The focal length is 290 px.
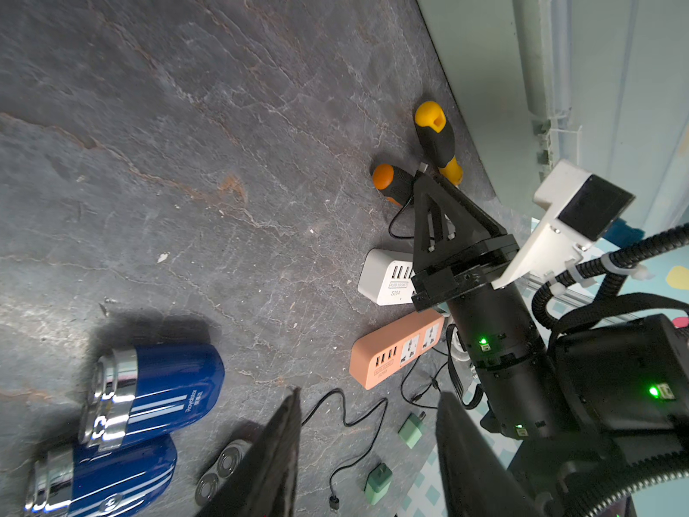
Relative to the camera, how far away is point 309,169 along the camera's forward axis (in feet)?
0.752

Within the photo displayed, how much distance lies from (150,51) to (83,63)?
2.8cm

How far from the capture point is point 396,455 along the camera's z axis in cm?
56.6

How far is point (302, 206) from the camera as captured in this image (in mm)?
237

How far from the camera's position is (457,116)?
0.321m

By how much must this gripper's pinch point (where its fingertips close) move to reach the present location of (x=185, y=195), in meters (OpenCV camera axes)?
(-0.103, -0.084, 0.086)

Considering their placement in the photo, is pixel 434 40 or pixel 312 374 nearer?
pixel 434 40

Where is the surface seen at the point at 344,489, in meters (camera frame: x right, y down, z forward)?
(0.002, 0.337, 0.461)

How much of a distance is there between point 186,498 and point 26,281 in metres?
0.215

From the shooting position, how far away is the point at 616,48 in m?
0.173

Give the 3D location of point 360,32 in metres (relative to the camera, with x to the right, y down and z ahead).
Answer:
(0.013, -0.162, 0.215)

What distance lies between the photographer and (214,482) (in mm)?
253

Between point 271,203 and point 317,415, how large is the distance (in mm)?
249

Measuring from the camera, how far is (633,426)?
0.153m

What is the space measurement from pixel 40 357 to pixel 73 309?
0.090 ft

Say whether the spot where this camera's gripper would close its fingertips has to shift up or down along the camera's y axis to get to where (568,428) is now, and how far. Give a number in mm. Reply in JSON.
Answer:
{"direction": "down", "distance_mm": 55}

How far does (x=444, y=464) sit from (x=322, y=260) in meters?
0.203

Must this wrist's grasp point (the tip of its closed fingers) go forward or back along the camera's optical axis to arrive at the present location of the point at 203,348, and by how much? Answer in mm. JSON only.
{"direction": "forward", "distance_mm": 112}

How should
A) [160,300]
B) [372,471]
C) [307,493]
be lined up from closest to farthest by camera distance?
[160,300]
[307,493]
[372,471]

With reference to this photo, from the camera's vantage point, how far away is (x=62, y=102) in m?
0.139

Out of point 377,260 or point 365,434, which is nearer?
point 377,260

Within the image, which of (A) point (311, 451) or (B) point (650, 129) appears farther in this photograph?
(A) point (311, 451)

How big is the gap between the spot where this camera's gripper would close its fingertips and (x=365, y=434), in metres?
0.407

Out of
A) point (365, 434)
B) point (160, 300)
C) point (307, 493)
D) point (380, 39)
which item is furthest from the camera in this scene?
point (365, 434)

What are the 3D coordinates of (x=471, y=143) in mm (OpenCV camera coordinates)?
(167, -140, 361)

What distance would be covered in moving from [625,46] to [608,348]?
0.593ft

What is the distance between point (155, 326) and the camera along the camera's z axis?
19.9 centimetres
